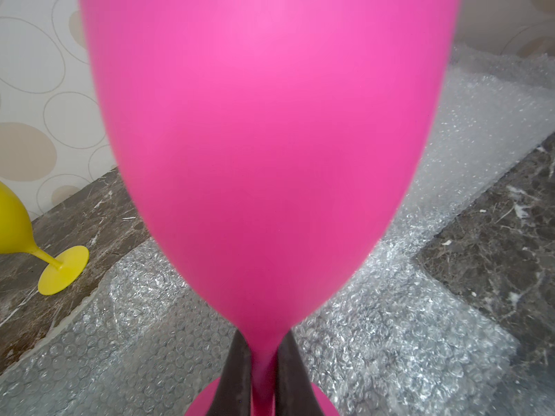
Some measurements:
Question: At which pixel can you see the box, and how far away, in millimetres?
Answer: Not in this picture.

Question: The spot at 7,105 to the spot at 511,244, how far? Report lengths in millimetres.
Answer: 734mm.

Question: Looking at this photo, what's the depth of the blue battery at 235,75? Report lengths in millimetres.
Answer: Not in the image.

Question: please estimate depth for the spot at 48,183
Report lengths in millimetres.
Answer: 452mm.

